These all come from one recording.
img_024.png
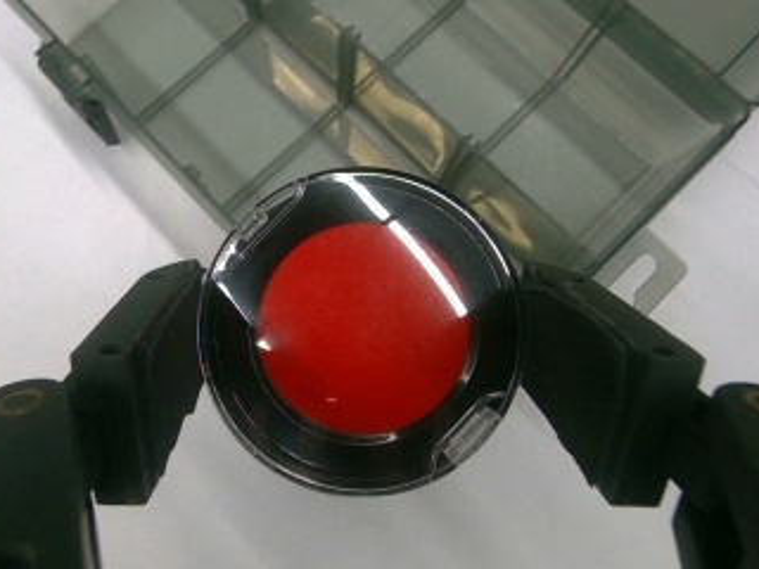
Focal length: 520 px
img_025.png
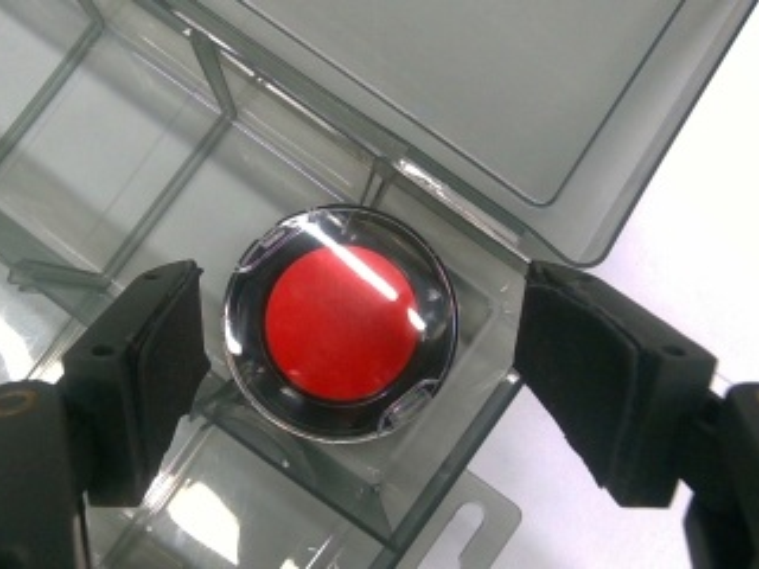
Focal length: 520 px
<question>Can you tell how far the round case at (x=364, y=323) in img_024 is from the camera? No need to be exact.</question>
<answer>9 centimeters</answer>
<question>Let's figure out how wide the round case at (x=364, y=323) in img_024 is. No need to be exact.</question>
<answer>6 centimeters</answer>
